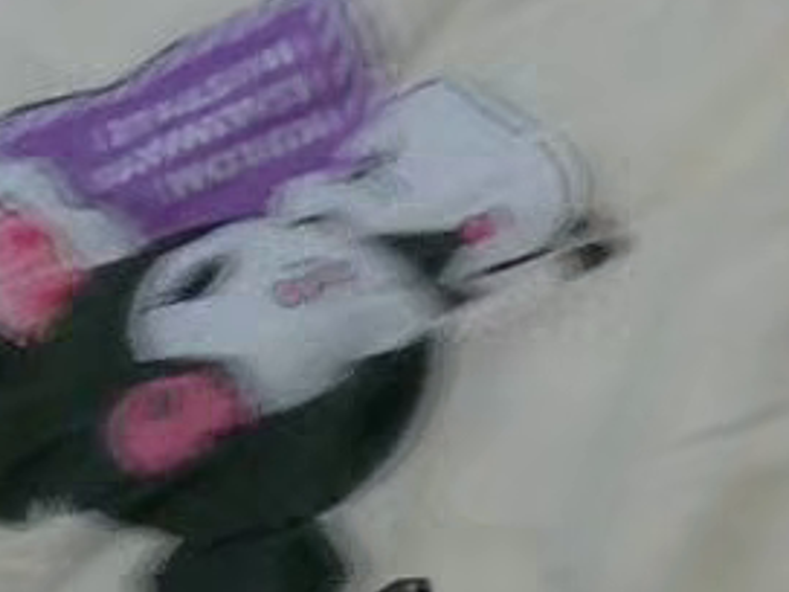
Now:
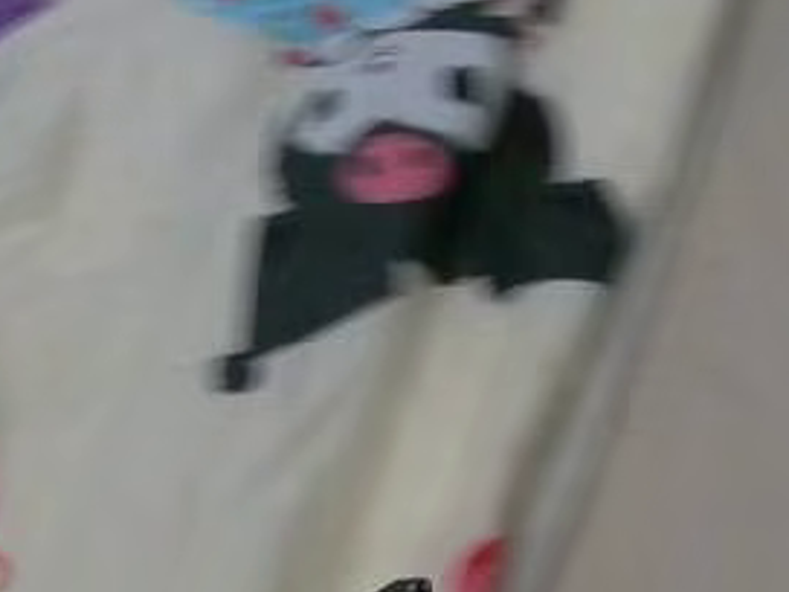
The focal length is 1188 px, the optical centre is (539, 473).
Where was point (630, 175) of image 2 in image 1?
out of view
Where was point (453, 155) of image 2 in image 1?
out of view
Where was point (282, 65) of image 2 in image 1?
out of view
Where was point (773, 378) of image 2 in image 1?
out of view
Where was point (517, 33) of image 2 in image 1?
out of view
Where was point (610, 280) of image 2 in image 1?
out of view
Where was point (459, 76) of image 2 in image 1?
out of view
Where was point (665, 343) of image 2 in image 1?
out of view
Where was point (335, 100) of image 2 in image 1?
out of view
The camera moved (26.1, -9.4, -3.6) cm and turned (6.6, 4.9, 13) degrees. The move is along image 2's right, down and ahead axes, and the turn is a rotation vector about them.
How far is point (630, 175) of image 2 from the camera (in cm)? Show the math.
Match in image 1: out of view, so can't triangulate
Estimated depth ≈ 46.1 cm
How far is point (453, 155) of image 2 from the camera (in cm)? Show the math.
Match in image 1: out of view, so can't triangulate
Estimated depth ≈ 46.6 cm
